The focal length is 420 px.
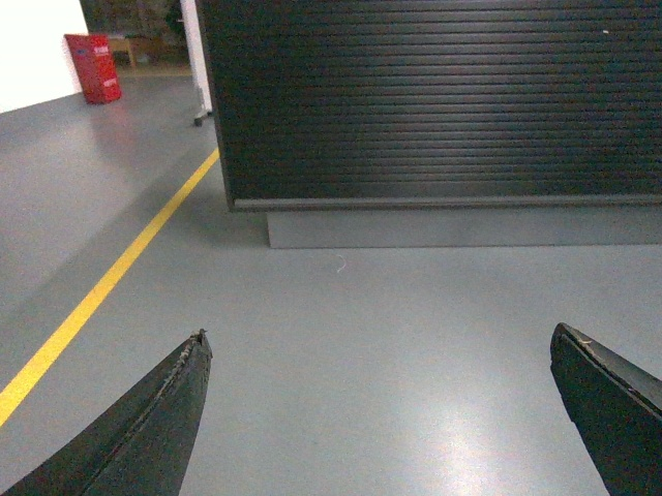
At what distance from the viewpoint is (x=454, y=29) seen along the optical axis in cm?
91.9

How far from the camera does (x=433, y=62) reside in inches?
37.51

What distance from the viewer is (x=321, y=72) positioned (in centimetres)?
96.6

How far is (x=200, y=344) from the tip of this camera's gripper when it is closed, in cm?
4.1

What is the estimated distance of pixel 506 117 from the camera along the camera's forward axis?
1012mm

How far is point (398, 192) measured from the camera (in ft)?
3.632

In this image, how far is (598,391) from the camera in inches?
3.23

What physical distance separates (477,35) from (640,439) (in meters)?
1.033

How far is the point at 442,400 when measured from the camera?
2.574ft

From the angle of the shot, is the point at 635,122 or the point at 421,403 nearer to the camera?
the point at 421,403

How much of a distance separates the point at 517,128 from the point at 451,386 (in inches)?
25.65

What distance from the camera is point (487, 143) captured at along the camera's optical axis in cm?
104.3

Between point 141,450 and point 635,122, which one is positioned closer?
point 141,450

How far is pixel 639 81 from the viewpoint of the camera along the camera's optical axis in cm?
97.2

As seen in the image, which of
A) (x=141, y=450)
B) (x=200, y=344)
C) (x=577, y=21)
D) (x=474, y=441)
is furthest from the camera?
(x=577, y=21)

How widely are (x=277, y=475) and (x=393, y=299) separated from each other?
0.519m

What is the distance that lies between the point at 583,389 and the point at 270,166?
1.053 meters

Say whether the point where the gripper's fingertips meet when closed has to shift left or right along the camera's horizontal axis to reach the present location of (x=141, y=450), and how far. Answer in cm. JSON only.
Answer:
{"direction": "left", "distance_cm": 4.3}

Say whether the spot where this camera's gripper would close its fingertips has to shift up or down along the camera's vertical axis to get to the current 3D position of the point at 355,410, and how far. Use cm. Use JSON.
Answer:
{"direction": "down", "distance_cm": 26.5}

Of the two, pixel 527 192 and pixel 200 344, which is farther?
pixel 527 192

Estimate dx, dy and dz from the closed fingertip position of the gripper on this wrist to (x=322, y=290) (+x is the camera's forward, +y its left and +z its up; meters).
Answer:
(0.990, 0.058, -0.069)

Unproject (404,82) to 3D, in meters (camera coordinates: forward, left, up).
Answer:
(0.973, -0.150, 0.409)

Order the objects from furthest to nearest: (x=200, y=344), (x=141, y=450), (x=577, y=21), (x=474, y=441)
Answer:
(x=577, y=21) → (x=474, y=441) → (x=200, y=344) → (x=141, y=450)

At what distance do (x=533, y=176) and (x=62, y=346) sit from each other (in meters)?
1.212

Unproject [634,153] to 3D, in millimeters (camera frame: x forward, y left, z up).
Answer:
(1056, -752, 263)

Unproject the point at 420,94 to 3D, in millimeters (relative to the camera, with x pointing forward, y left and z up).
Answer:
(987, -189, 386)

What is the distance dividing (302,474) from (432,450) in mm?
222
